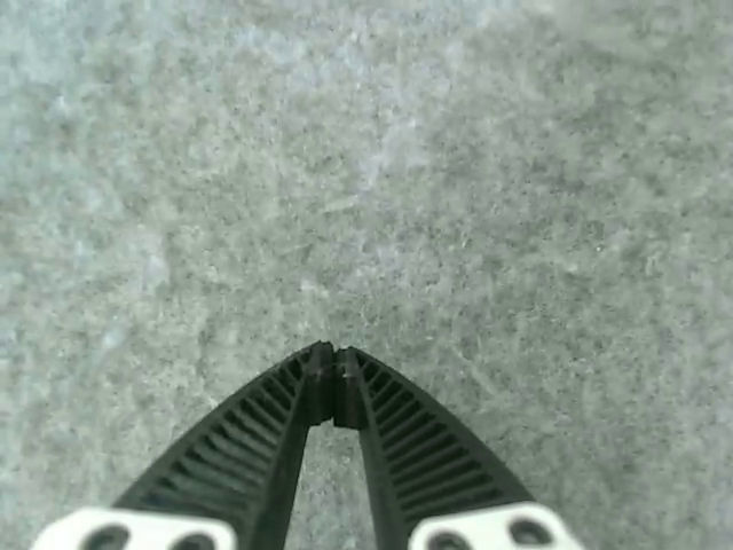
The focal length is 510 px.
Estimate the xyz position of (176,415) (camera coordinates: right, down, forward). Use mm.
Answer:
(-52, 36, 134)

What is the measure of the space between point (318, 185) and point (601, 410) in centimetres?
9.6

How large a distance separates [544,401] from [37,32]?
0.172 m

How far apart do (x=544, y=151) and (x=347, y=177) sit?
0.055 m

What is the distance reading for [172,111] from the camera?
14.2cm

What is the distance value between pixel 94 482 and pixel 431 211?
0.112m

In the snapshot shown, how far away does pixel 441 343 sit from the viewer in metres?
0.137

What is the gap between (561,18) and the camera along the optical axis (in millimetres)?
147

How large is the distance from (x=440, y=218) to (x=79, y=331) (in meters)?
0.100

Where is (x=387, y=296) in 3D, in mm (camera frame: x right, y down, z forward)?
(3, 5, 138)

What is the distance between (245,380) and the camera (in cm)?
13.5

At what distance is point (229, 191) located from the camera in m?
0.140

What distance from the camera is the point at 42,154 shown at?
0.460ft

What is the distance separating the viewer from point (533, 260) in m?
0.140

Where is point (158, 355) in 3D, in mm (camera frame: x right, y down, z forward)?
(-57, 21, 136)

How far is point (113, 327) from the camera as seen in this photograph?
136mm

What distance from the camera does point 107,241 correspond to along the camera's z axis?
0.454 ft

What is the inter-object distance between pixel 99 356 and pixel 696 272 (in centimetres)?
16.0
